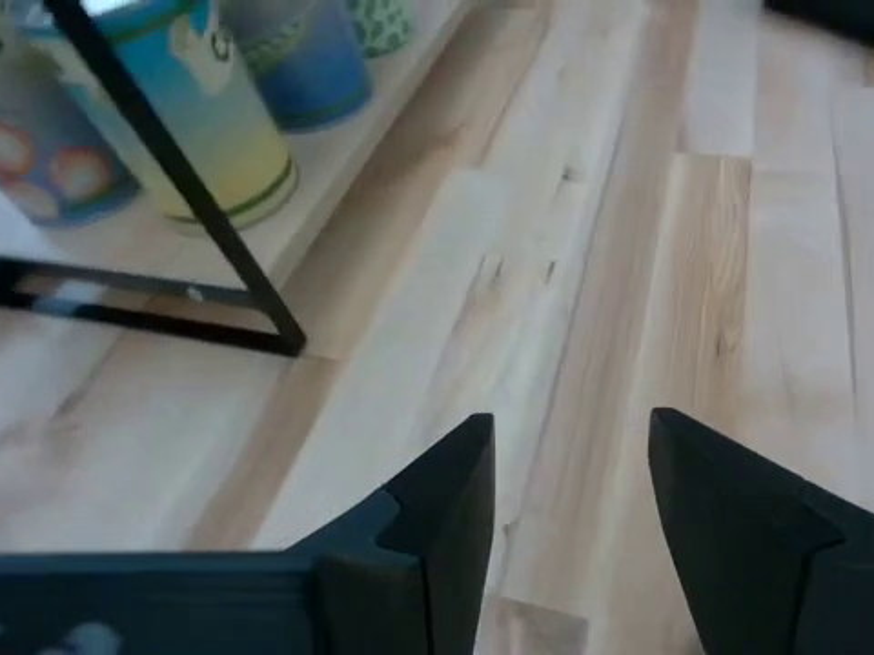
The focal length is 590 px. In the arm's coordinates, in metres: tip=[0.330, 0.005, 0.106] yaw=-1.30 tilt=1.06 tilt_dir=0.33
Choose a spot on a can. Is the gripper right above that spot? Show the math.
Can: pixel (39, 148)
Spot straight below the gripper: (581, 617)
Offset right in the picture ≈ -0.229 m
Offset up in the picture ≈ 0.177 m
Picture right, in the arm's axes = (cos(yaw), sin(yaw)) = (cos(-1.30), sin(-1.30)) = (0.267, -0.964)
Picture up, in the arm's axes = (-sin(yaw), cos(yaw)) = (0.964, 0.267)
Move = offset right * picture right + offset up * picture up = -0.229 * (0.267, -0.964) + 0.177 * (0.964, 0.267) = (0.109, 0.268) m
New position = tip + move = (0.330, 0.005) + (0.109, 0.268) = (0.439, 0.273) m
Length of the move = sqrt(0.109^2 + 0.268^2) = 0.289 m
Lined up (within 0.02 m)? 0.289 >= 0.02, so no
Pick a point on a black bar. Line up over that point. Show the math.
Black bar: pixel (135, 106)
Spot straight below the gripper: (581, 617)
Offset right in the picture ≈ -0.127 m
Offset up in the picture ≈ 0.114 m
Picture right, in the arm's axes = (cos(yaw), sin(yaw)) = (cos(-1.30), sin(-1.30)) = (0.267, -0.964)
Picture up, in the arm's axes = (-sin(yaw), cos(yaw)) = (0.964, 0.267)
Move = offset right * picture right + offset up * picture up = -0.127 * (0.267, -0.964) + 0.114 * (0.964, 0.267) = (0.076, 0.153) m
New position = tip + move = (0.330, 0.005) + (0.076, 0.153) = (0.406, 0.158) m
Length of the move = sqrt(0.076^2 + 0.153^2) = 0.171 m
Lined up to begin with (within 0.02 m)? 0.171 >= 0.02, so no
